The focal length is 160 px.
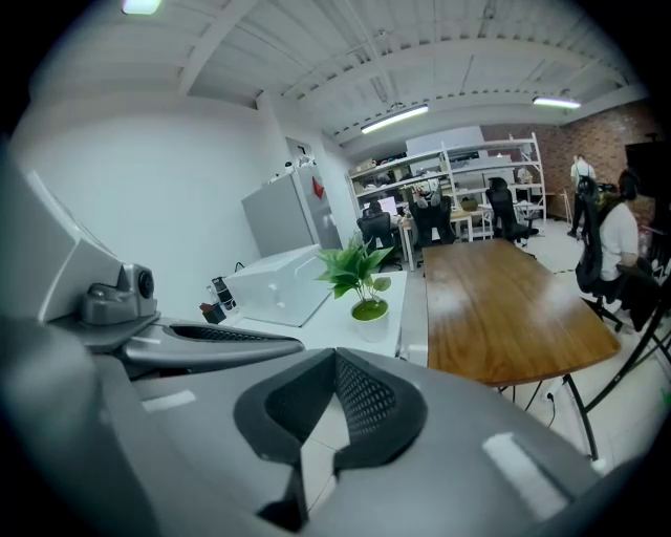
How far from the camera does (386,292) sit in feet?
2.132

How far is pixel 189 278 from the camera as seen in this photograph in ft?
2.579

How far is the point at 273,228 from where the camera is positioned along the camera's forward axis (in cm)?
107.8

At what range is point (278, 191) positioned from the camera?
95.6 centimetres

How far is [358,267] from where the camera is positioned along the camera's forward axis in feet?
1.188

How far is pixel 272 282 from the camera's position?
52.6 centimetres

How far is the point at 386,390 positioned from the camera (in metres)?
0.065

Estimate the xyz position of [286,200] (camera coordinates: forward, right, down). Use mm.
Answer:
(967, -332, -451)

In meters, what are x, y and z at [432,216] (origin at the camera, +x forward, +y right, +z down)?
(1.656, 1.124, -0.625)

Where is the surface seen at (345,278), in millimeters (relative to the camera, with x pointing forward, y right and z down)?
(365, 19, 21)

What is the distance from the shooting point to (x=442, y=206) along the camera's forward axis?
5.086 feet

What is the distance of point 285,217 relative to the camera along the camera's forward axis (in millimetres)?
1017

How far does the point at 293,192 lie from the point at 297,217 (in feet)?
0.541
